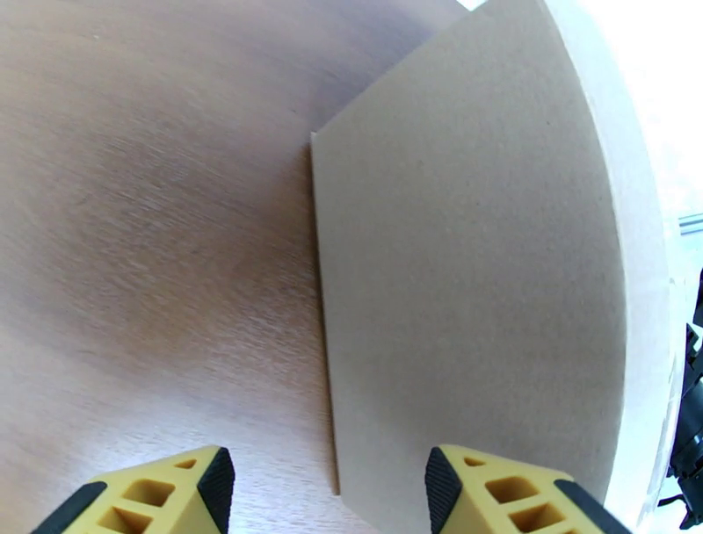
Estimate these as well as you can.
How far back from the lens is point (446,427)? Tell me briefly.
Point (446,427) appears at a camera distance of 134 mm.
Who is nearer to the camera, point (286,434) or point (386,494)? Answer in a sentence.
For point (286,434) versus point (386,494), closer to the camera is point (386,494).
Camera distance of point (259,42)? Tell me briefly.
Along the camera's viewing axis, point (259,42) is 213 mm out.
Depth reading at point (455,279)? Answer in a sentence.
From where the picture was taken, point (455,279) is about 131 mm away.
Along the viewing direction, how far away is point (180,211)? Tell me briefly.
The depth of point (180,211) is 184 mm.
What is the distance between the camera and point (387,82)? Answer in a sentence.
As far as I can tell, point (387,82) is 155 mm from the camera.
